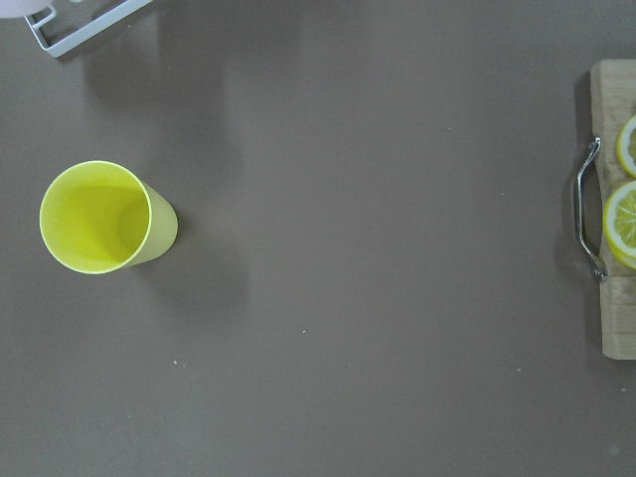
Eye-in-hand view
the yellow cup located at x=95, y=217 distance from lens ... 0.356m
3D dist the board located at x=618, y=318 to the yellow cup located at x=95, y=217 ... 0.408m
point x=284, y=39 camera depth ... 0.392m
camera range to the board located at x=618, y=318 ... 0.352m
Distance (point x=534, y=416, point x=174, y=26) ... 0.439m
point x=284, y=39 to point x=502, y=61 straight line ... 0.183m
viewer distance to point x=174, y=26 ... 0.397m
